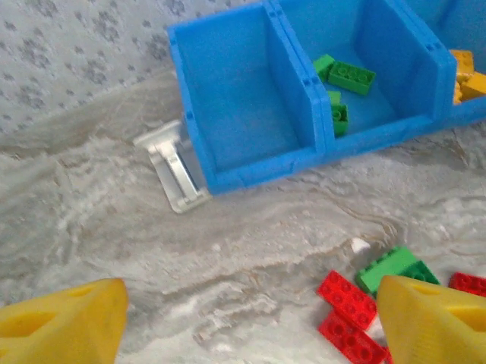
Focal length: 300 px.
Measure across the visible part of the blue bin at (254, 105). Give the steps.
True size ≈ 15.1 cm
Opposite edges: (185, 113), (309, 79)
Apparent size = sqrt((309 - 185)^2 + (113 - 79)^2) = 129 px
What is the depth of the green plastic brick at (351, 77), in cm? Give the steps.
True size ≈ 6.5 cm
Opposite edges: (330, 70), (371, 84)
Apparent size = sqrt((371 - 330)^2 + (84 - 70)^2) = 43 px
Distance from the camera = focal length * true size / apparent size = 300 * 6.5 / 43 = 45.3 cm
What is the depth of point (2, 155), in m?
0.50
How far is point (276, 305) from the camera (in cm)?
34.9
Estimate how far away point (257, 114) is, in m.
0.47
